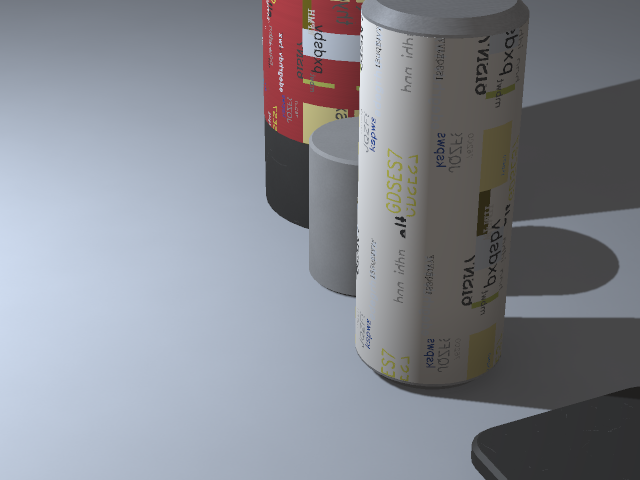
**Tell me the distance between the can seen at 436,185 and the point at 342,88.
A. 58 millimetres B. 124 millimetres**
B

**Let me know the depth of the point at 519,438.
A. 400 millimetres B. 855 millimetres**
A

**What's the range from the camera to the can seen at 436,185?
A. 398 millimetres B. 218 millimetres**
A

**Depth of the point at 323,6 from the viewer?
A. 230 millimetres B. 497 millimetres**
B

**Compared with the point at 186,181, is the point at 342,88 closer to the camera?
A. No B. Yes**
B

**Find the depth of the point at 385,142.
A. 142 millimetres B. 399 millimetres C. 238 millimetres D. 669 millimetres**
B

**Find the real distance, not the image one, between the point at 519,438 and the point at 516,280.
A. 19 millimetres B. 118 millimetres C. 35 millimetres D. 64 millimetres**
B

